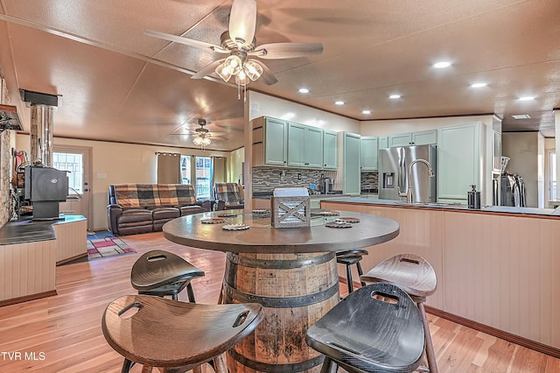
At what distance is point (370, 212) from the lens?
2.73m

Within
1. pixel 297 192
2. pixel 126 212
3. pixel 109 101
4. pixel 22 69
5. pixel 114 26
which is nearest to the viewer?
pixel 297 192

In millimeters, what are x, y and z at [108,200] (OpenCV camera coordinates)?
(-4330, 364, 7102)

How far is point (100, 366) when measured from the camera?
163 centimetres

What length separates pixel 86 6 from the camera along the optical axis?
2.09m

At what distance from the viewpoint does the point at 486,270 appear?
79.7 inches

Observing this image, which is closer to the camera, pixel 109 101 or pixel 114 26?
pixel 114 26

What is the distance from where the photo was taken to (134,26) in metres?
2.37

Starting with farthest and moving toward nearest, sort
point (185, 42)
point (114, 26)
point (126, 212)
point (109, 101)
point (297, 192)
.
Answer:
point (126, 212) > point (109, 101) > point (114, 26) > point (185, 42) > point (297, 192)

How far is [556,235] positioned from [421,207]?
0.83 m

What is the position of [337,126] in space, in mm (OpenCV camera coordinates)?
(1110, -1161, 5461)

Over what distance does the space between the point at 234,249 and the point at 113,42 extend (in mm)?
2611

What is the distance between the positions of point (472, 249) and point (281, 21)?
2.28 m

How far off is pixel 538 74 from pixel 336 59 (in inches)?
95.4

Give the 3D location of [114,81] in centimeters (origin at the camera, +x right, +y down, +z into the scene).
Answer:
(-211, -133, 359)

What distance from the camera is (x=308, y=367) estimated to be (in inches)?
49.0

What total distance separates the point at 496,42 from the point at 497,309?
7.50ft

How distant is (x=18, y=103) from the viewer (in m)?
4.49

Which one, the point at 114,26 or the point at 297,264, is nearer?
the point at 297,264

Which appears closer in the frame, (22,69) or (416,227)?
(416,227)

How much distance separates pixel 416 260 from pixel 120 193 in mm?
6546

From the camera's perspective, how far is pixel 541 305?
180 centimetres

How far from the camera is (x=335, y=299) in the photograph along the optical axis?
1.37m
